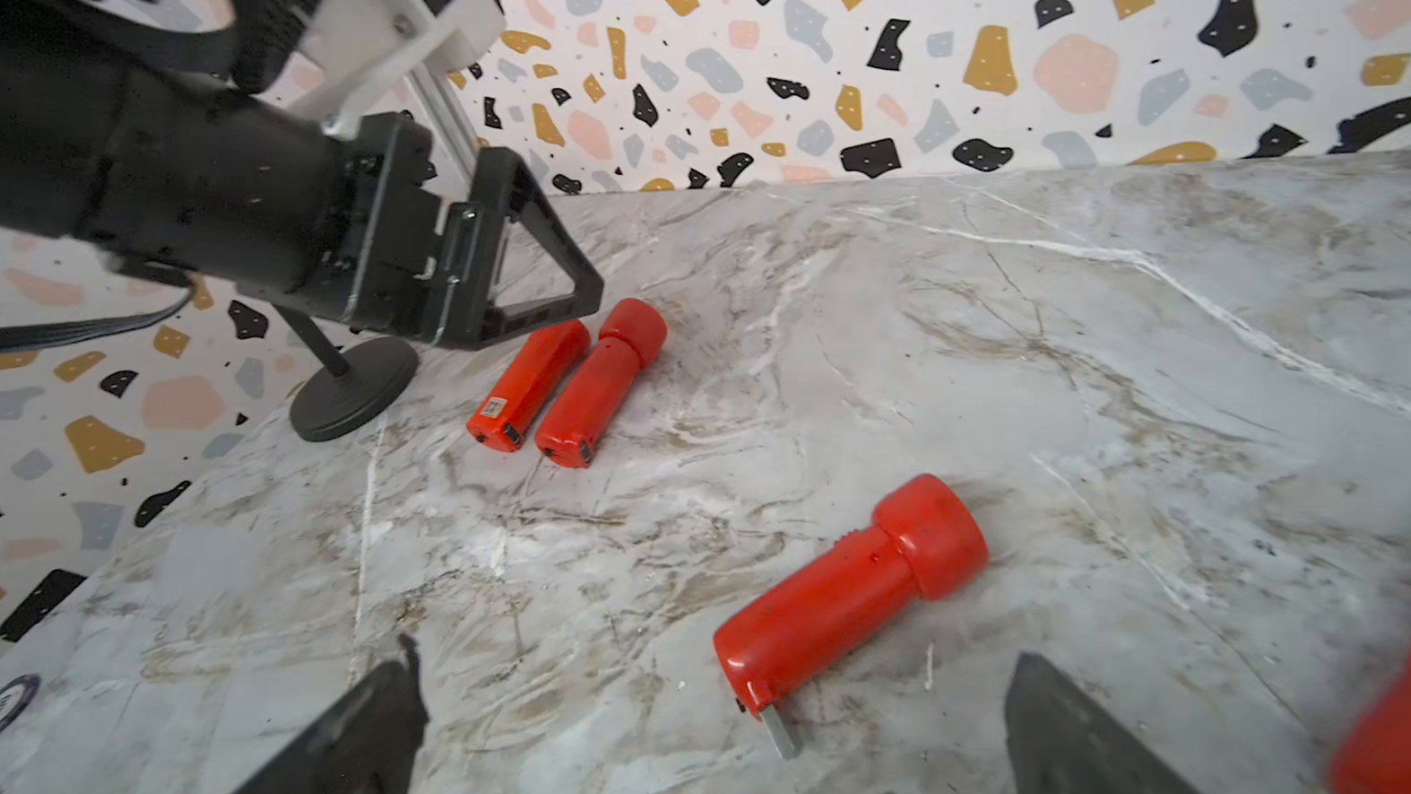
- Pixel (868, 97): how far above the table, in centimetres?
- 5.7cm
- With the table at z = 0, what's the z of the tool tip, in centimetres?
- 17.9cm
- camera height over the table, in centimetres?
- 27.5cm
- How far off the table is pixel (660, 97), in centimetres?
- 8.5cm
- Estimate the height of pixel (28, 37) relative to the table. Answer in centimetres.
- 28.6cm
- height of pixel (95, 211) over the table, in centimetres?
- 25.1cm
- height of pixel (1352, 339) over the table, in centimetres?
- 0.0cm
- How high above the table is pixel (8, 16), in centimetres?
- 29.0cm
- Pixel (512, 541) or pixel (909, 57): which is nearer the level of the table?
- Pixel (512, 541)
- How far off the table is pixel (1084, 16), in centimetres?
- 9.4cm
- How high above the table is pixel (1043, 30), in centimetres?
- 8.9cm
